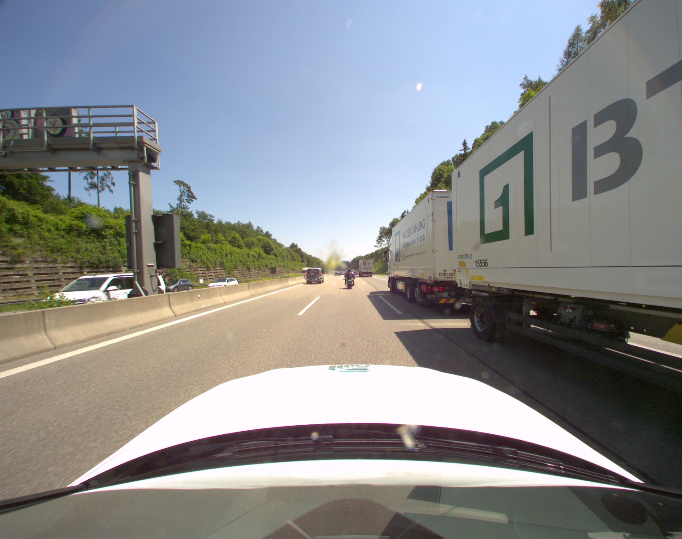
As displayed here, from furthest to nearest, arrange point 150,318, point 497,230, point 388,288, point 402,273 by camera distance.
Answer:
1. point 388,288
2. point 402,273
3. point 150,318
4. point 497,230

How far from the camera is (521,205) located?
158 inches

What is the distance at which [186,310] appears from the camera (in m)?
9.32

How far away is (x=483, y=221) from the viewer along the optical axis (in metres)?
5.14

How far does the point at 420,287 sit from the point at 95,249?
1524 inches

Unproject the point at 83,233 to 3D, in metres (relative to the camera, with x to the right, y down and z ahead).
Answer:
(-30.19, -3.90, 29.33)

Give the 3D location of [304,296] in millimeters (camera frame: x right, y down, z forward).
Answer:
(-2411, 1660, 14911)

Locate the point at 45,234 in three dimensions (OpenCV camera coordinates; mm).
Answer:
(-29901, -3302, 25393)

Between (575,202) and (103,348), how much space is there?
8.39 m

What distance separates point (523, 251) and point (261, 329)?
5959mm

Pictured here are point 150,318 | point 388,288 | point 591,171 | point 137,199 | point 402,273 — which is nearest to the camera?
point 591,171

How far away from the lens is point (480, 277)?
17.3 feet

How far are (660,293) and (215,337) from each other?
7106 millimetres

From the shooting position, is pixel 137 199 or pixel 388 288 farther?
pixel 388 288

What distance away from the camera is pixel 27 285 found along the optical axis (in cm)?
2306

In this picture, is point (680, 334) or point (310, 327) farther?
point (310, 327)

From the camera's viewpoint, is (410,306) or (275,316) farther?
(410,306)

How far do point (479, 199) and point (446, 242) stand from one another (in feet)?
7.79

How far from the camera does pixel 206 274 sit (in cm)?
5219

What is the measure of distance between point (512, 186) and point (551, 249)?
1367 millimetres

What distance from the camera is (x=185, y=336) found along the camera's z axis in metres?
6.13

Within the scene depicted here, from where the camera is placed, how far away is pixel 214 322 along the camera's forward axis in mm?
7797

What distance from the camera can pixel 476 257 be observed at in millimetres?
5433
